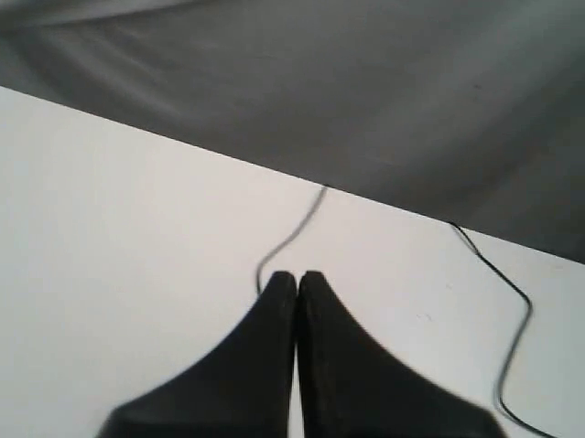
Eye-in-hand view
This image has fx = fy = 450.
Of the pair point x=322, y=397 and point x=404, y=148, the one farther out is point x=404, y=148.
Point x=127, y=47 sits 108.3 centimetres from the camera.
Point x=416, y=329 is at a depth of 42.0 centimetres.
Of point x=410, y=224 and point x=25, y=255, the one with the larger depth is point x=410, y=224.
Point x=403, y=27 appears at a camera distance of 91.0 centimetres.
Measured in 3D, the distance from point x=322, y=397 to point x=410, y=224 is 46.9 centimetres.
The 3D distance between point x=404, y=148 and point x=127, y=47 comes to 72.4 centimetres.
